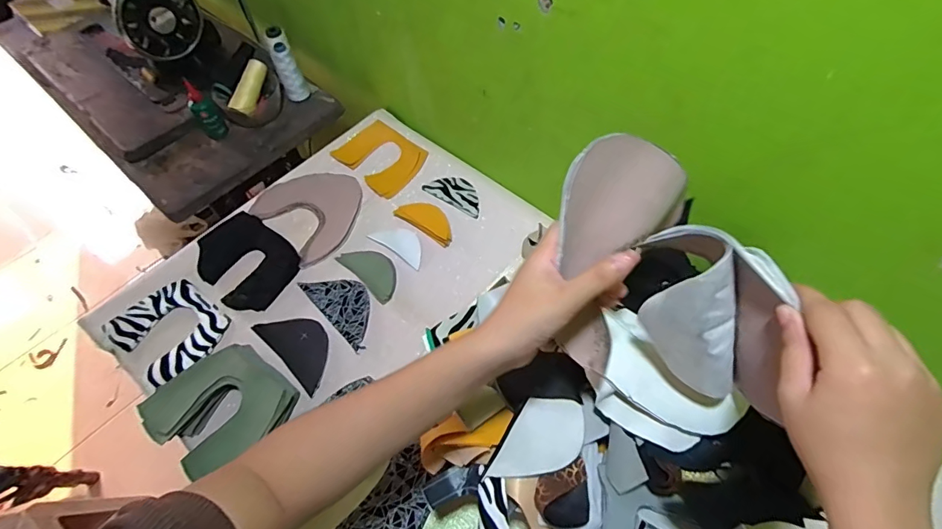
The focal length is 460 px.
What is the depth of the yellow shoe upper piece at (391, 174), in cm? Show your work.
Edge pixels: (353, 135), (409, 182)
Real span ~ 13.3 cm
Span in the image = sqrt((409 - 353)**2 + (182 - 135)**2) = 73 px
Depth = focal length * real span / span in the image = 460 * 13.3 / 73 = 83.8 cm
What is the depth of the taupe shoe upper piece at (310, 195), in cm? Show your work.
Edge pixels: (299, 253), (362, 192)
Real span ~ 15.0 cm
Span in the image = sqrt((362 - 299)**2 + (253 - 192)**2) = 88 px
Depth = focal length * real span / span in the image = 460 * 15.0 / 88 = 78.4 cm
